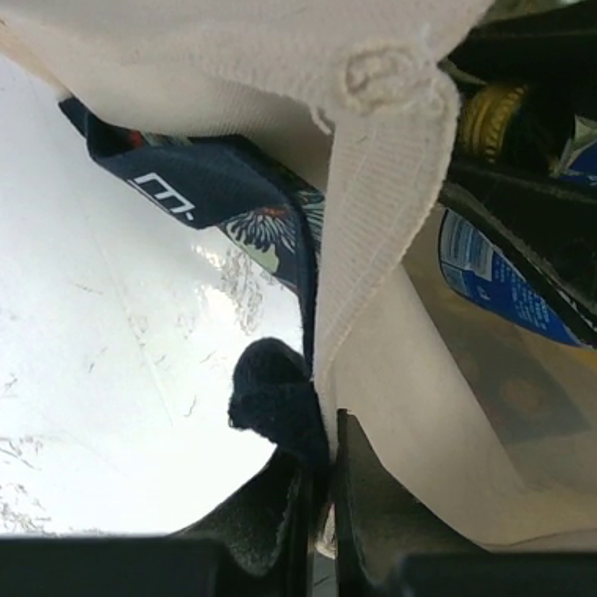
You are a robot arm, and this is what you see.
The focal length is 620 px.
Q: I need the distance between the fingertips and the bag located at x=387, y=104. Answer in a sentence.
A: From the end effector fingertips to the bag located at x=387, y=104 it is 8.9 cm.
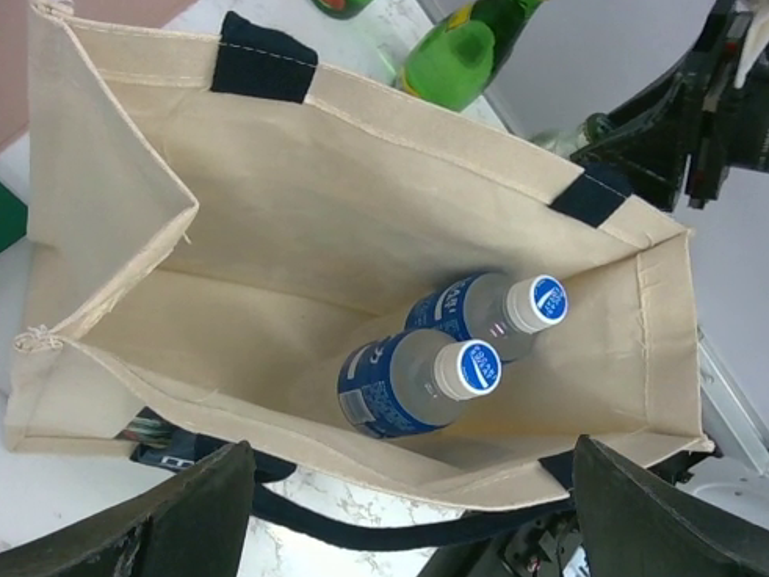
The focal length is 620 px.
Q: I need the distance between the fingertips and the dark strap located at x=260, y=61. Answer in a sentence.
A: From the end effector fingertips to the dark strap located at x=260, y=61 it is 17.0 cm.
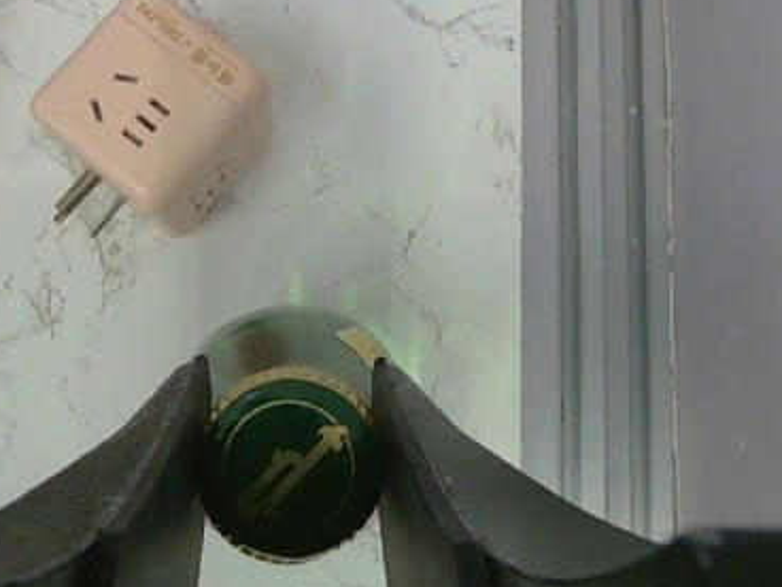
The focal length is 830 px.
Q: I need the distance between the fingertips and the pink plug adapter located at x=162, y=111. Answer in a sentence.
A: From the end effector fingertips to the pink plug adapter located at x=162, y=111 it is 13.6 cm.
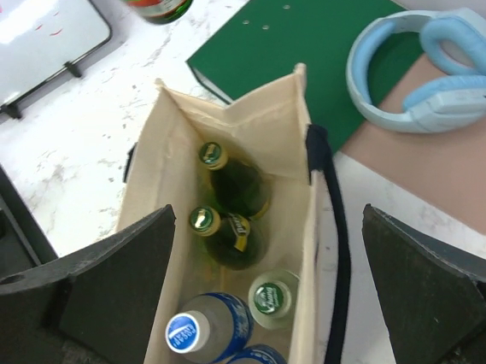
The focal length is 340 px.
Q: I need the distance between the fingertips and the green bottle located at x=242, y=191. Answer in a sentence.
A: From the end effector fingertips to the green bottle located at x=242, y=191 it is 26.2 cm.
